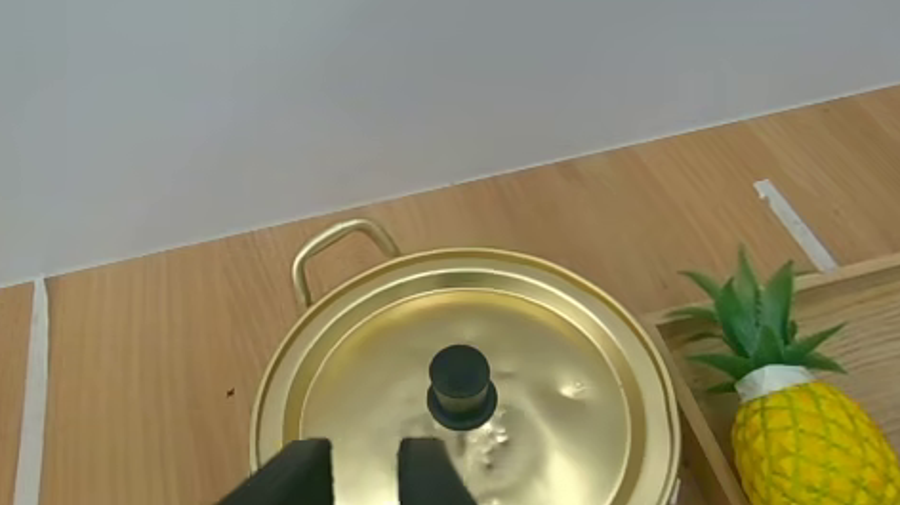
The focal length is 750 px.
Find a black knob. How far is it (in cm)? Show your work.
Pixel: (460, 385)
Edge pixels: (461, 345), (461, 431)
Apparent size = 431 − 345 = 86 px
Actual size ≈ 3.4 cm
Distance = focal length × actual size / apparent size = 750 × 3.4 / 86 = 29.7 cm
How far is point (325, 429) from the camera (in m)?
0.299
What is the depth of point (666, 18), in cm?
42.7
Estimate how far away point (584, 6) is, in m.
0.406
